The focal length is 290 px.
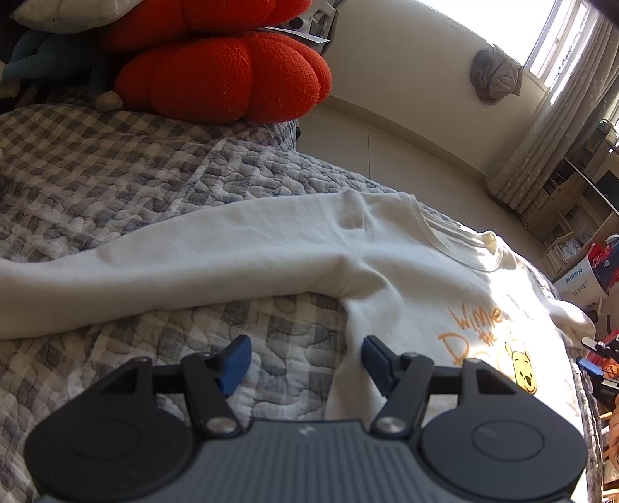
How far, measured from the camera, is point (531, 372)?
218 millimetres

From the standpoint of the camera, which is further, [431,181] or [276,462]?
[431,181]

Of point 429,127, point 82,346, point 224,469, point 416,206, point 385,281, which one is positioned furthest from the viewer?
point 429,127

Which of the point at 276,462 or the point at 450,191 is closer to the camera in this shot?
the point at 276,462

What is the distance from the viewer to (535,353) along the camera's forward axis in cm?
23.9

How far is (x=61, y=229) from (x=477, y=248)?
0.458m

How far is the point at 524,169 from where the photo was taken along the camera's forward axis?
1.641 meters

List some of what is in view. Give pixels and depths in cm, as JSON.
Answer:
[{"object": "grey checked quilt", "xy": [116, 186], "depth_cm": 22.8}, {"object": "cream sweatshirt", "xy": [387, 271], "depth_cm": 23.5}, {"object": "plump red cushion", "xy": [224, 74], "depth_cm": 27.8}]

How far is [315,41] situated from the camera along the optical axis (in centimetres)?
50.5

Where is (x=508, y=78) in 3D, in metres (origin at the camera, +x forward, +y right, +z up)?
(1.336, 1.476, 1.405)

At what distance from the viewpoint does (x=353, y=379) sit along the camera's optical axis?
163 mm

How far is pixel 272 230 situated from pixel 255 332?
0.087m

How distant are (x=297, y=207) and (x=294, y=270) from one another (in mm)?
85

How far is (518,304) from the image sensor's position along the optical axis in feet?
0.919

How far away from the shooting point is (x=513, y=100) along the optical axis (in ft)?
4.872

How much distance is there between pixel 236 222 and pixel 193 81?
0.705ft

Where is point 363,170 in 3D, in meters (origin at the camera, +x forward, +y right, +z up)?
(1.356, 0.291, 0.509)

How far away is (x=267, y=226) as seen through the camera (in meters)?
0.230
